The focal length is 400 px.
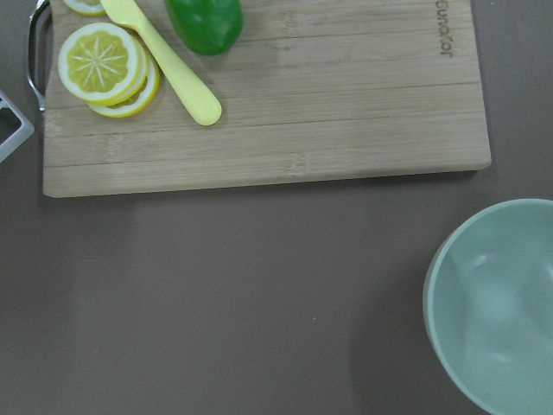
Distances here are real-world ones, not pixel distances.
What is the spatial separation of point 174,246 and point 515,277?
0.256 meters

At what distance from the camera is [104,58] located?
0.288m

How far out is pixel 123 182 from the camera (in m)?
0.294

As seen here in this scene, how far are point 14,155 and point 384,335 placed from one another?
313mm

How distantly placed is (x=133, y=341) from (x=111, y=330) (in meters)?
0.019

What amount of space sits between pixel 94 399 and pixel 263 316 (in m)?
0.134

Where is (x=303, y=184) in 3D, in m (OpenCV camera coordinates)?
(0.021, -0.019, 0.308)

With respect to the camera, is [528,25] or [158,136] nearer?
[158,136]

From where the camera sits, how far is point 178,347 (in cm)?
29.2

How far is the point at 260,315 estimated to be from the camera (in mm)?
295

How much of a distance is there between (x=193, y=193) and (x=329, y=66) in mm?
141

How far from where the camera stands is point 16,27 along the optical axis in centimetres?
32.3

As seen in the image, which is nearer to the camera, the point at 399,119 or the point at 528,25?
the point at 399,119

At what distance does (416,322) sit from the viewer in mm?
296

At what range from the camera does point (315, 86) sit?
303mm

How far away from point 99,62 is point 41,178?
0.099 m

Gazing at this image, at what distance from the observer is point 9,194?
0.306 meters

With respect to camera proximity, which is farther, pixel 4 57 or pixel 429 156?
pixel 4 57

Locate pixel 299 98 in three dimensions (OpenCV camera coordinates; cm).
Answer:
(1.7, -8.3, 30.1)

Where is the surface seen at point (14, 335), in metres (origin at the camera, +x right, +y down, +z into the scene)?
(-0.192, 0.092, 0.293)

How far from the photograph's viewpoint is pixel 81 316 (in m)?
0.294
